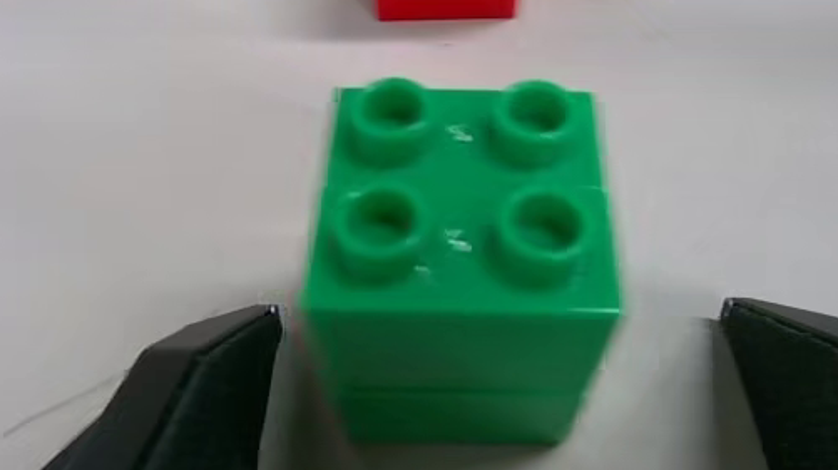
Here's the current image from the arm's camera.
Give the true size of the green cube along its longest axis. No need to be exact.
My estimate is 0.04 m.
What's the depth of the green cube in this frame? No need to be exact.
I'd say 0.07 m.
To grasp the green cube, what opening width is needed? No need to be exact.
Something like 0.03 m.
